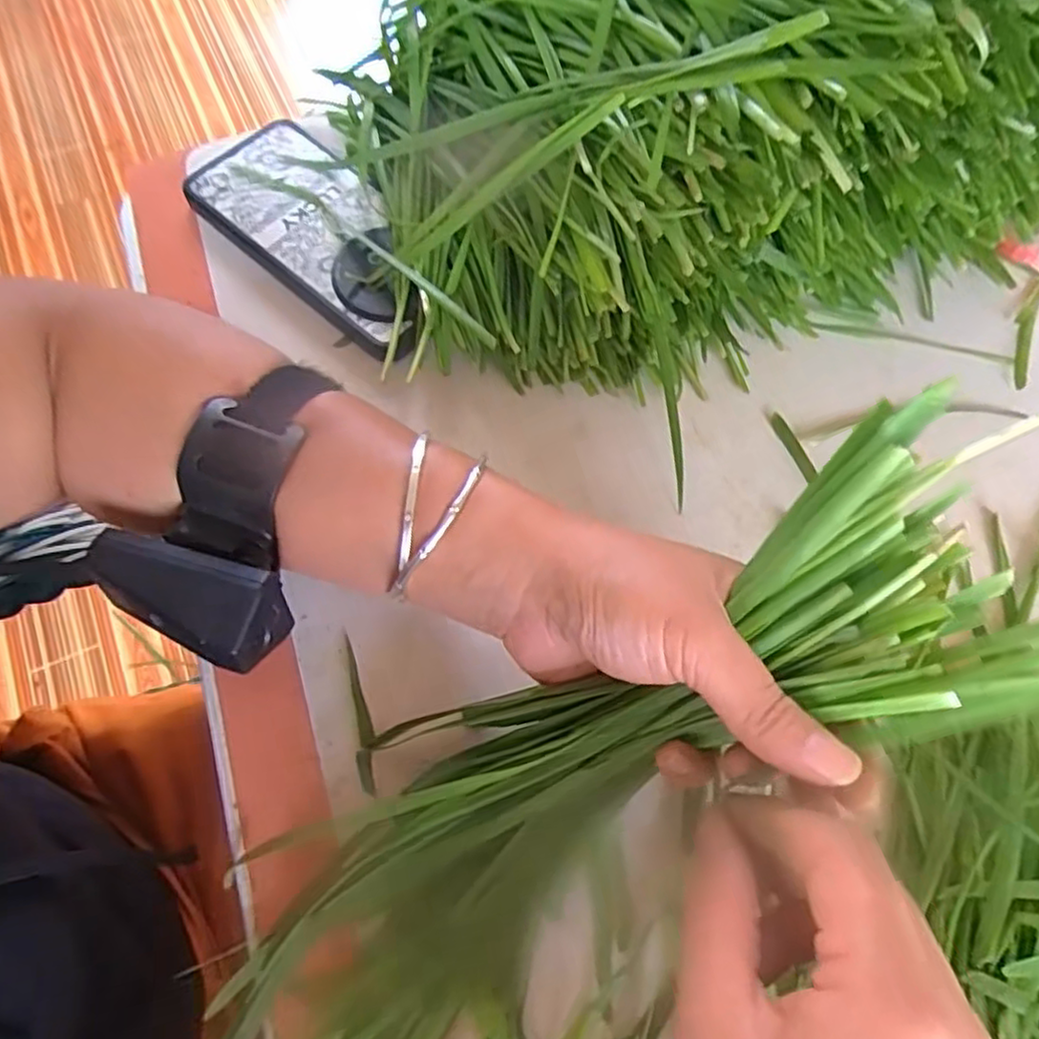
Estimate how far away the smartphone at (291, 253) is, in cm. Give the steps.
Opposite edges: (187, 175), (389, 343)
True size parallel to the image plane ≈ 13.5 cm
Size in pixels = √((389 − 187)² + (343 − 175)²) = 263 px
Focal length ≈ 690 px
Distance from the camera = focal length × true size / size in pixels = 690 × 13.5 / 263 = 35.4 cm
